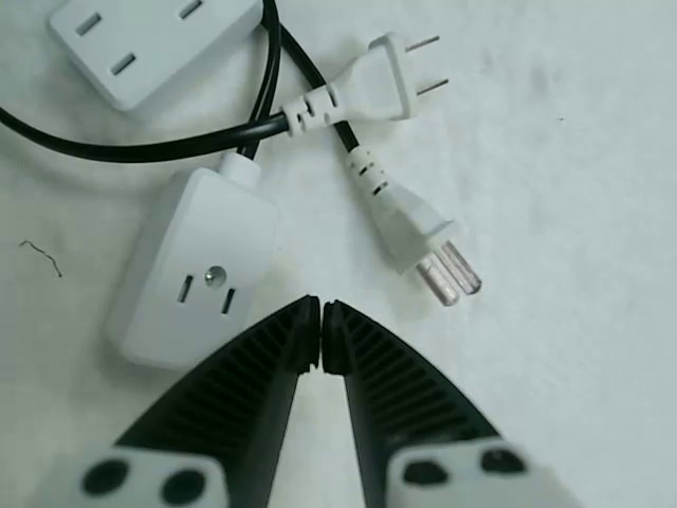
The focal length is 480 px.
**Could you tell me how far apart the point at (65,219) and the nearby outlet at (196,266) really are, in meters? Answer in JSON.**
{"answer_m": 0.048}

**Which is farther out, the point at (646,346) or the nearby outlet at (196,266)? Answer in JSON.**
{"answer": "point at (646,346)"}

**What's the distance from my viewpoint to the point at (65,219), in meters? Answer in JSON.**
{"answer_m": 0.133}

**Depth reading at the point at (113,23), in meters? Answer in JSON.**
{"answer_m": 0.115}

**Depth to the point at (537,192), please. Give it in meters. Answer in JSON.**
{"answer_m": 0.152}

**Estimate the true distance between the point at (537,192) and the point at (220,255). Give it in meters. Answer in JSON.**
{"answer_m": 0.100}

**What's the camera's distance to the point at (220,255), in meters? Answer in JSON.**
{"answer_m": 0.117}

**If I'm looking through this camera, how far away is the point at (12,433), in meters? Answer in JSON.**
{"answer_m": 0.131}

